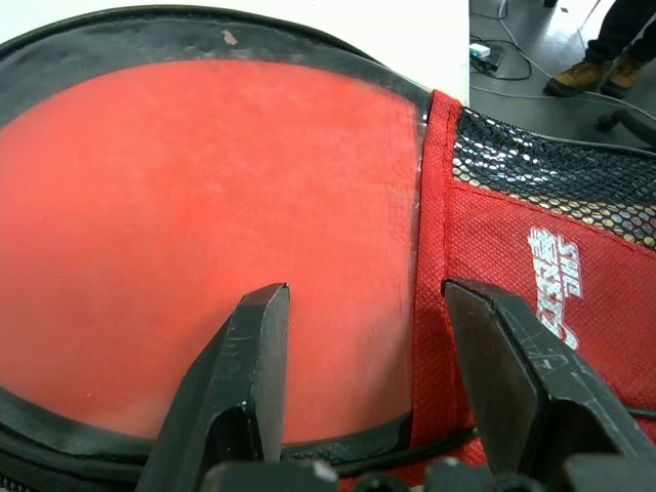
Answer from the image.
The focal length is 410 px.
So how far away from us is the red fabric @ [186, 215] in this picture?
Answer:
Somewhere near 5.0 inches.
So how far away from us is the white logo @ [554, 278] in this picture?
Answer:
Somewhere near 4.8 inches.
So how far away from us is the spot at [450, 336] in this picture?
Answer:
Somewhere near 4.2 inches.
So how far away from us is the spot at [643, 219] in this picture?
Answer:
Somewhere near 5.6 inches.
So how far away from us is the spot at [390, 217] in this picture?
Answer:
Somewhere near 5.2 inches.
So how far away from us is the spot at [83, 146] in this picture?
Answer:
Somewhere near 5.4 inches.
camera to the spot at [312, 445] longer than camera to the spot at [373, 93]?
Answer:
No
